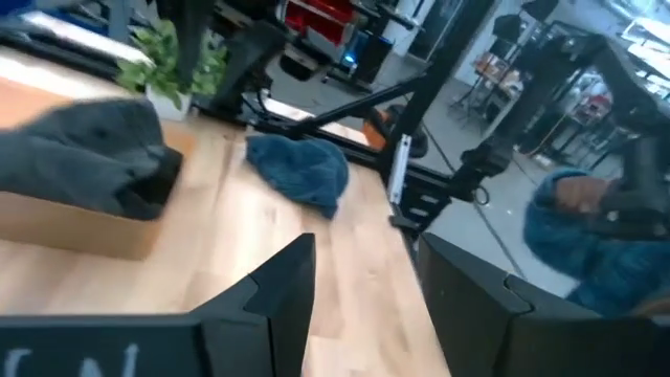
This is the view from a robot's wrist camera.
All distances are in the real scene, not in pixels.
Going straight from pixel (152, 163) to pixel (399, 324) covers 36.5 cm.
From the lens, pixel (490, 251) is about 252.7 cm away.
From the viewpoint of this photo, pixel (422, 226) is 89.3 cm away.
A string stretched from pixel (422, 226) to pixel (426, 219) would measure 2.4 cm.
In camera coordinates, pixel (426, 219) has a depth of 88.4 cm.
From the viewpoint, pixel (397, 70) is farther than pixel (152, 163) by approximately 384.9 cm.
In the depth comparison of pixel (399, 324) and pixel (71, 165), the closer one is pixel (71, 165).
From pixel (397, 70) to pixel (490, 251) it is 260.0 cm.
